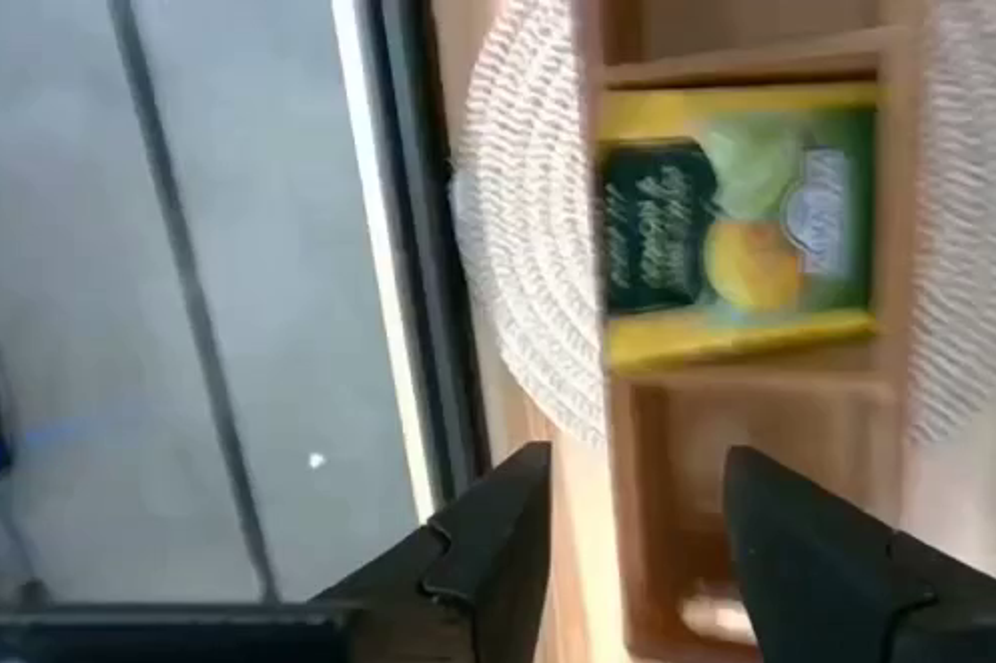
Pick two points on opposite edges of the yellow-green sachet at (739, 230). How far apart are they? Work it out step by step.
Actual size: about 6.5 cm
Edges: (735, 89), (744, 351)
Size in pixels = sqrt((744 - 735)^2 + (351 - 89)^2) = 262 px
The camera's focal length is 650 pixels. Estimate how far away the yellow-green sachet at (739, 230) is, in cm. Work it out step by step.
Distance from the camera = focal length * actual size / size in pixels = 650 * 6.5 / 262 = 16.1 cm
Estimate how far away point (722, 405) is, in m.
0.218
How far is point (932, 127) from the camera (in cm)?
18.2
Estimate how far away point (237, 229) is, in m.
1.422
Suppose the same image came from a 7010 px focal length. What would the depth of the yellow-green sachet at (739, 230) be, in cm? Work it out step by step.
Distance from the camera = focal length * actual size / size in pixels = 7010 * 6.5 / 262 = 173.9 cm
